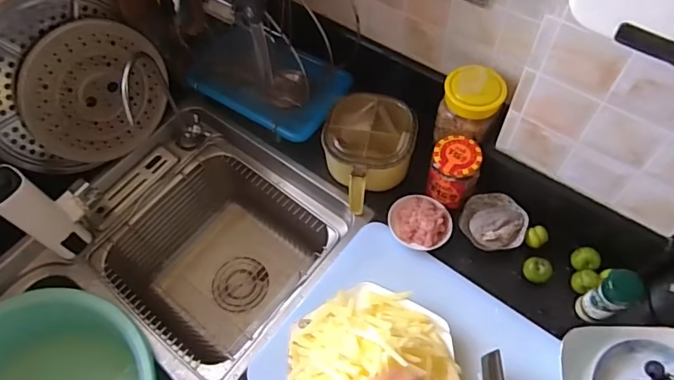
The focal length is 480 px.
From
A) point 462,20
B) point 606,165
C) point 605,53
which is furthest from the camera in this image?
point 462,20

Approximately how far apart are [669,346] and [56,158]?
3.001 feet

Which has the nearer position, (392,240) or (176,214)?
(392,240)

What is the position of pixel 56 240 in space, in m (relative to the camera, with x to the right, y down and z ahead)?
(-0.428, 0.077, 0.733)

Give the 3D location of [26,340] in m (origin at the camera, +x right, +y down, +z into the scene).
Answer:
(-0.526, 0.254, 0.813)

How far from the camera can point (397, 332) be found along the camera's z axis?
57.9 centimetres

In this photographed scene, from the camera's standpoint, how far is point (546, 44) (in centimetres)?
52.3

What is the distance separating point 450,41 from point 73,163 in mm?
641

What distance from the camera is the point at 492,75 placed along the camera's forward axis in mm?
644

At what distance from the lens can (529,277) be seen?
0.681 metres

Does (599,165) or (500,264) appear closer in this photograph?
(599,165)

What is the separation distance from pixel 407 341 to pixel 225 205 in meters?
0.530

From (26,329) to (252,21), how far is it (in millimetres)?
649

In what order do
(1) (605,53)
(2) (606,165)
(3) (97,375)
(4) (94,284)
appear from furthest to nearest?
(3) (97,375), (4) (94,284), (2) (606,165), (1) (605,53)

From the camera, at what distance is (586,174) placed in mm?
624

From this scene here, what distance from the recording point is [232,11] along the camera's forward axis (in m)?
0.673

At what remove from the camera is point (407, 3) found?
711 millimetres

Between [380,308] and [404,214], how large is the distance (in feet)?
0.536

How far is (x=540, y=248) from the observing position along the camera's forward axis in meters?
0.706

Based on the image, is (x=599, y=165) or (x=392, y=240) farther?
(x=392, y=240)

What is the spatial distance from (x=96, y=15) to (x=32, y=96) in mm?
154

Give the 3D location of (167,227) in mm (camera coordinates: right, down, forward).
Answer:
(-315, 70, 893)

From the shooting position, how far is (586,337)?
61.1 cm
